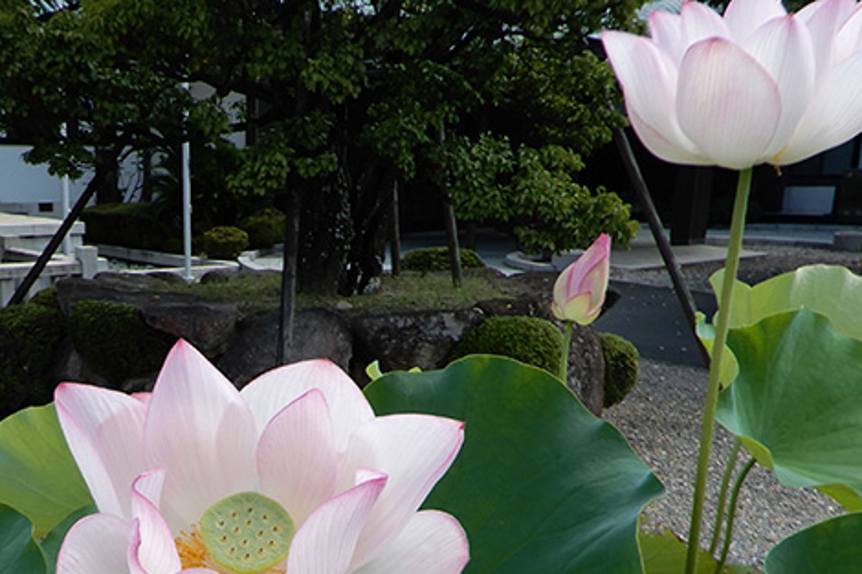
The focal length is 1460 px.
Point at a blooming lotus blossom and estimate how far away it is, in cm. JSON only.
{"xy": [250, 525], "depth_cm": 81.5}
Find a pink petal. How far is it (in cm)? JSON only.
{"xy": [198, 437], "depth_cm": 82.3}
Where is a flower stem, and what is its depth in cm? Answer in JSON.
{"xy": [712, 378], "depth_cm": 95.1}
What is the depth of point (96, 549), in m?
0.76
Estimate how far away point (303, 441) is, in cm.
79.6
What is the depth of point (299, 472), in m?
0.81
